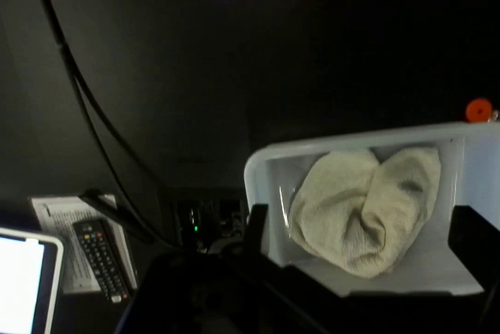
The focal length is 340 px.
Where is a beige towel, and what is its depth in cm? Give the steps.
Position in the image: (336, 204)
Edge pixels: (310, 169), (422, 226)
Size in the image = √((422 - 310)² + (226 - 169)²) = 126 px
Actual size ≈ 21.2 cm
Depth = focal length × actual size / size in the image = 340 × 21.2 / 126 = 57.2 cm
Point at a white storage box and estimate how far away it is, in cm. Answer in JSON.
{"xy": [487, 162], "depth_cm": 47.9}
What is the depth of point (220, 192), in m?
0.559
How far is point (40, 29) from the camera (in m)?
0.458
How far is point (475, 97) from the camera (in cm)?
50.7
